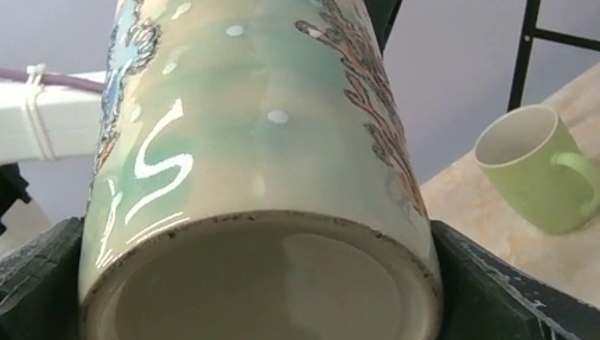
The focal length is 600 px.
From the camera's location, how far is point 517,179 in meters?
0.53

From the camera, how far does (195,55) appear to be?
4.73 inches

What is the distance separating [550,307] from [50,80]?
411mm

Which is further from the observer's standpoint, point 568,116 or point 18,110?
point 568,116

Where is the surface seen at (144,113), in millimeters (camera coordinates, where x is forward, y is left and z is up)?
(115, 30, 11)

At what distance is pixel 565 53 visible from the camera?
785 mm

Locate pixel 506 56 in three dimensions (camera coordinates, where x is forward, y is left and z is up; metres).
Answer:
(0.788, -0.267, 0.148)

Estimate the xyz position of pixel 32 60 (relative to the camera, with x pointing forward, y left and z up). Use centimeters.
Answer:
(75.2, 34.4, 14.0)

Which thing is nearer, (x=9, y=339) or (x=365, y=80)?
(x=9, y=339)

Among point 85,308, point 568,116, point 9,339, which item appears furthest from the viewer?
point 568,116

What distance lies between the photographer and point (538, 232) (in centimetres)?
59.2

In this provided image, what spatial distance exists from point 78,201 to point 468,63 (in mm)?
563

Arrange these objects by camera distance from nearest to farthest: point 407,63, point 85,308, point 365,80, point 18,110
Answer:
point 85,308, point 365,80, point 18,110, point 407,63

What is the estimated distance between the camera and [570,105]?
28.01 inches

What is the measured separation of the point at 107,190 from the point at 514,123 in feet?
1.74

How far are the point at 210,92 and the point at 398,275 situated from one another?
1.86 inches

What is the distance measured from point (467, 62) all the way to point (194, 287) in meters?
0.74

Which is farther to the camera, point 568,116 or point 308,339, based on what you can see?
point 568,116

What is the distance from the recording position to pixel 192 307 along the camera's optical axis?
10.8 cm

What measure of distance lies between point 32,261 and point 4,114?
1.161 feet

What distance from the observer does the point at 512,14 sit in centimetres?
76.6

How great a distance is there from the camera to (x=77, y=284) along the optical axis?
108 millimetres

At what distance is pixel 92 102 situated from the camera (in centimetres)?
40.6
